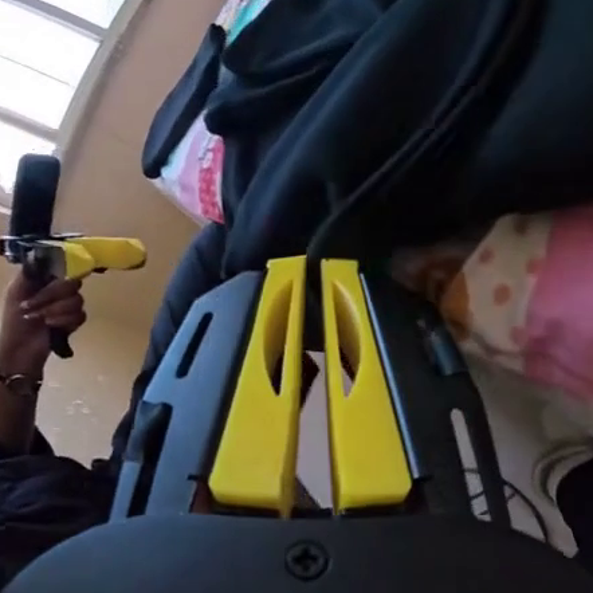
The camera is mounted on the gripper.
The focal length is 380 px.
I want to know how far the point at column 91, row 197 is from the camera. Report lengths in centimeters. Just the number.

158.2

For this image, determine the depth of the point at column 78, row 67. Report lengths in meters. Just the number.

1.454

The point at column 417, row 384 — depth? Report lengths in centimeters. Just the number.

7.8

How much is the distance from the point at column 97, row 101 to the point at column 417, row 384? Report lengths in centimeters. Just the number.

187.2

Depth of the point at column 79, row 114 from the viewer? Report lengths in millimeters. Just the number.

1422

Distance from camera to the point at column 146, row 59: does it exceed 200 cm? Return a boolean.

false

